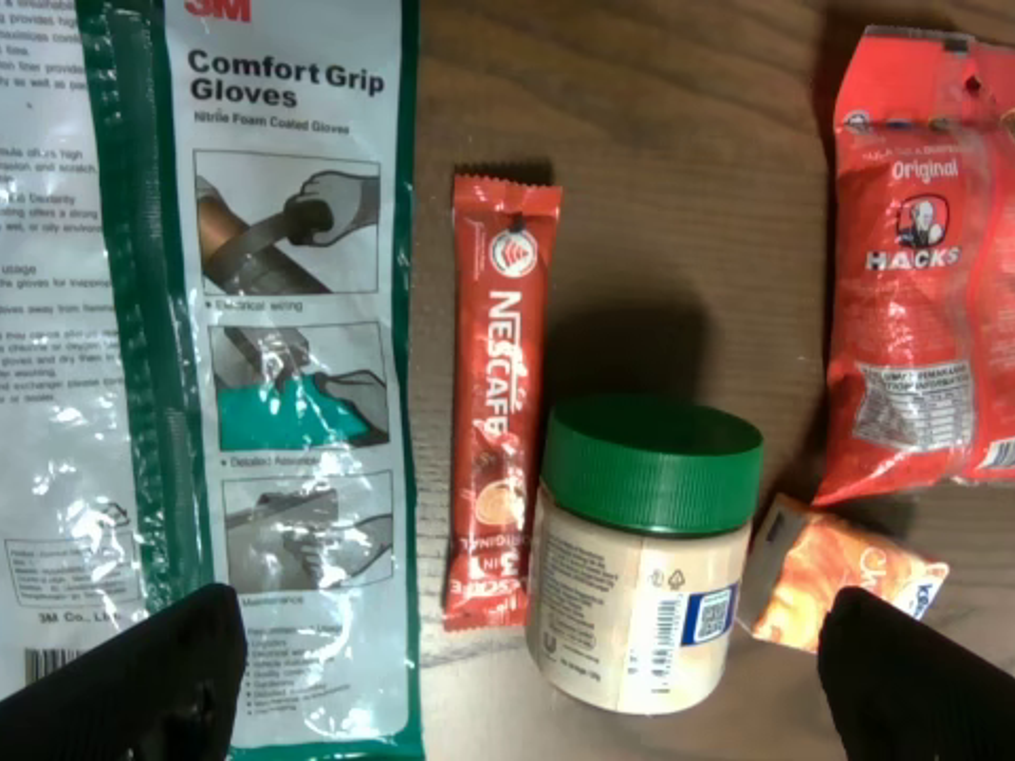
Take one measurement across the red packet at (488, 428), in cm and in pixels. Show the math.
Real size ≈ 15.4 cm
Edges: (472, 626), (508, 182)
Apparent size = sqrt((508 - 472)^2 + (626 - 182)^2) = 445 px
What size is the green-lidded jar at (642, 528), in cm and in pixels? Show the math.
Real size ≈ 9.5 cm
Edges: (615, 708), (662, 399)
Apparent size = sqrt((662 - 615)^2 + (708 - 399)^2) = 313 px
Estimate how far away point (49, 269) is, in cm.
18.2
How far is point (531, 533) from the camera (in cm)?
23.8
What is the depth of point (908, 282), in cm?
22.2
